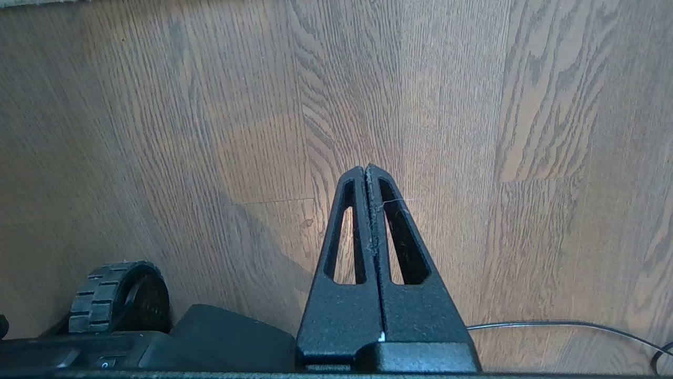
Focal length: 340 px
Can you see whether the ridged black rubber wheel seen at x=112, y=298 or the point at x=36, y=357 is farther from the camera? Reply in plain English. Given the ridged black rubber wheel seen at x=112, y=298 and the point at x=36, y=357, the farther one from the lens is the ridged black rubber wheel seen at x=112, y=298.
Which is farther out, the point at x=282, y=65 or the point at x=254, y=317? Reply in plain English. Depth comparison of the point at x=282, y=65 and the point at x=254, y=317: the farther is the point at x=254, y=317.
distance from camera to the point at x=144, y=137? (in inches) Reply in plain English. The distance from the camera to the point at x=144, y=137 is 17.5 inches.
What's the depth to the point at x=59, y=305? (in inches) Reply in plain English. The point at x=59, y=305 is at a depth of 22.1 inches.
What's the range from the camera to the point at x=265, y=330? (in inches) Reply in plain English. The range from the camera to the point at x=265, y=330 is 20.1 inches.
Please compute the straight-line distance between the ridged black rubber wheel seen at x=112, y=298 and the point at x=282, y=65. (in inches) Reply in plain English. The actual distance between the ridged black rubber wheel seen at x=112, y=298 and the point at x=282, y=65 is close to 14.0 inches.
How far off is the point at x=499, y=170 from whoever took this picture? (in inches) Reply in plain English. Along the camera's viewing axis, the point at x=499, y=170 is 17.8 inches out.
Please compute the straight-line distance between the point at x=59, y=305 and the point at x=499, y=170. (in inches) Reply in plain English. The point at x=499, y=170 lies at a distance from the point at x=59, y=305 of about 28.4 inches.
